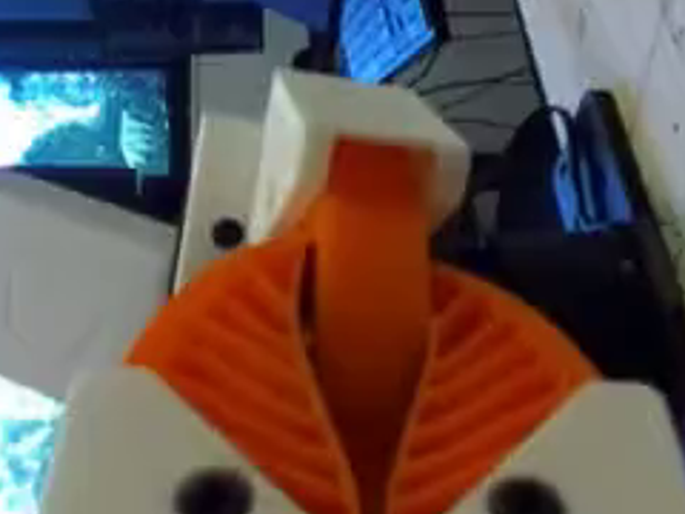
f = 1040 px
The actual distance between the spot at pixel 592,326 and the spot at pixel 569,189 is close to 3.8 inches.
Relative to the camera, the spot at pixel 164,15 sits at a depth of 48.1 inches.
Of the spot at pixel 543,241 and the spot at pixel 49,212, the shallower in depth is the spot at pixel 49,212.
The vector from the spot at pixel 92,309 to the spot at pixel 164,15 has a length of 39.8 inches.
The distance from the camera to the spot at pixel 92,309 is 10.5 inches.
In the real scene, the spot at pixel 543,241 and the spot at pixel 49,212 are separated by 8.6 inches, point to point.
